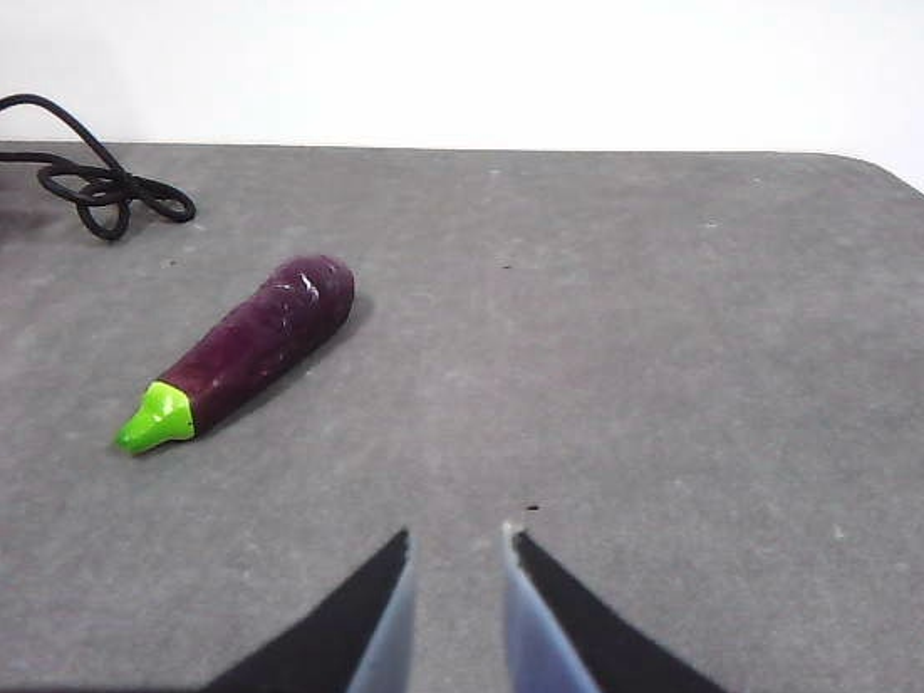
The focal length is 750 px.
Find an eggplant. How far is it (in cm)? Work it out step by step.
Pixel: (299, 306)
Endpoints: (210, 331), (262, 388)
Size in the image = sqrt((262 - 210)^2 + (388 - 331)^2) = 77 px
Real size ≈ 3.6 cm
Depth = focal length * real size / size in the image = 750 * 3.6 / 77 = 35.1 cm
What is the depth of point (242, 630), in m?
0.257
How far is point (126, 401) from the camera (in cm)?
36.8
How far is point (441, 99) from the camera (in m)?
0.721
